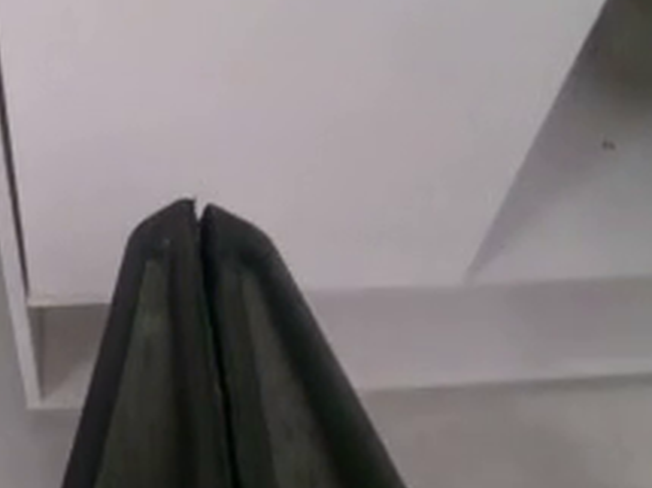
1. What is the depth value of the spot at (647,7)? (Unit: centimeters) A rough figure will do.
62 cm
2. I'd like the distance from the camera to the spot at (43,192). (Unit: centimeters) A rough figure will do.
38 cm
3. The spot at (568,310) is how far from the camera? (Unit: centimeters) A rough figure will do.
62 cm
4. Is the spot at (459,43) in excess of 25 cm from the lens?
Yes
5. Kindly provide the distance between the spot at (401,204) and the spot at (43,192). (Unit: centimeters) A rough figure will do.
15 cm
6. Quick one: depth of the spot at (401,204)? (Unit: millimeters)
430 mm
